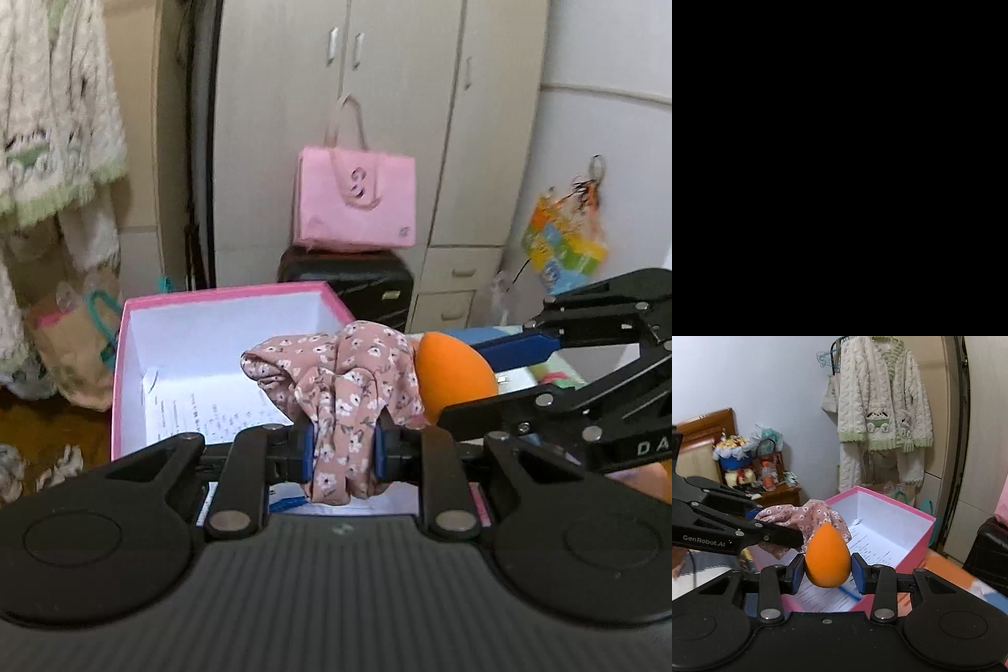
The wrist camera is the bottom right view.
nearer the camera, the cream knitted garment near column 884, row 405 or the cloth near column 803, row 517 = The cloth
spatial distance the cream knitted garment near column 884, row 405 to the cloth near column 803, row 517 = 84.7 cm
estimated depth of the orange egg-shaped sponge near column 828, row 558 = 13.1 cm
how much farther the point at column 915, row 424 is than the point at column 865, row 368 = 22.2 cm
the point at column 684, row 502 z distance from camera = 12.0 cm
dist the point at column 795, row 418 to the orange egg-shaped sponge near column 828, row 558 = 137.9 cm
